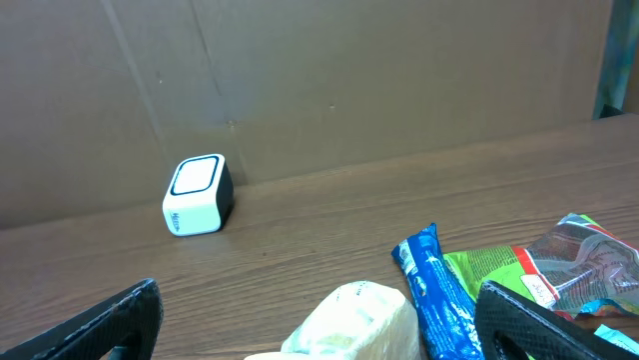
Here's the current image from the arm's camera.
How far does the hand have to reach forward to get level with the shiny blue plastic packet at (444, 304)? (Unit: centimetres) Around 12.3cm forward.
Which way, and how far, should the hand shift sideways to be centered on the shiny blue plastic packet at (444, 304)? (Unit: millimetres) Around 102mm right.
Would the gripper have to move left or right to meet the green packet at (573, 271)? That's right.
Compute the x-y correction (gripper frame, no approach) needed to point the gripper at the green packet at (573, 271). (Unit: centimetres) Go 19.3cm right and 9.3cm down.
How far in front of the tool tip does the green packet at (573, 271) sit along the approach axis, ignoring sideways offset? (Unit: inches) 4.8in or so.
